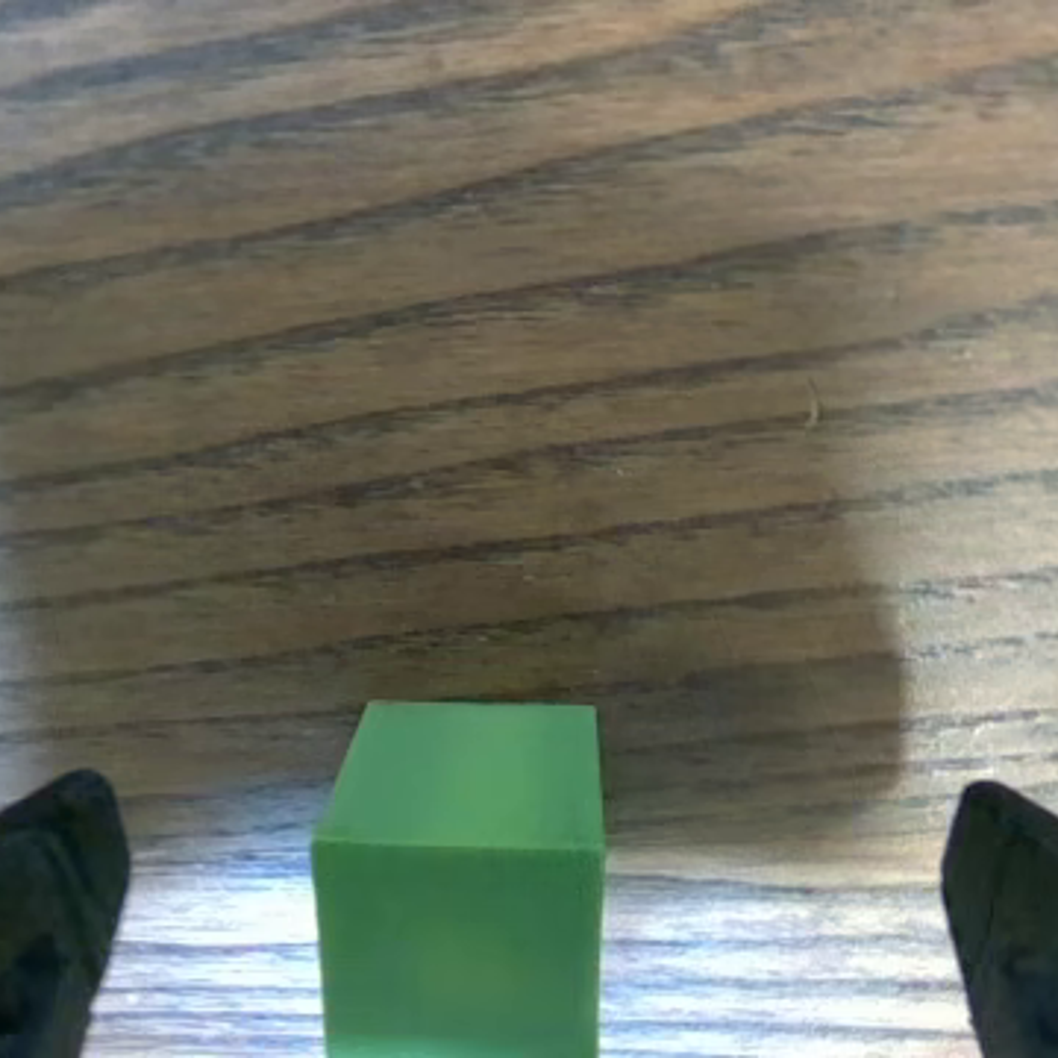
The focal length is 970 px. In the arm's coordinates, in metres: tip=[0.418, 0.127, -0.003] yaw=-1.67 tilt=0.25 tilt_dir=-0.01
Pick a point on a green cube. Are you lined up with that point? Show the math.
Green cube: at (459, 865)
Where the gripper would land: (522, 834)
Gap right in the picture ≈ -0.005 m
Gap up in the picture ≈ 0.004 m
Picture right, in the arm's axes = (cos(yaw), sin(yaw)) = (cos(-1.67), sin(-1.67)) = (-0.099, -0.995)
Picture up, in the arm's axes = (-sin(yaw), cos(yaw)) = (0.995, -0.099)
Move = gap right × picture right + gap up × picture up = -0.005 × (-0.099, -0.995) + 0.004 × (0.995, -0.099) = (0.004, 0.005) m
Goal = tip + move = (0.418, 0.127) + (0.004, 0.005) = (0.422, 0.132) m
Distance to move = √(0.004² + 0.005²) = 0.006 m
Lined up (within 0.02 m)? 0.006 < 0.02, so yes
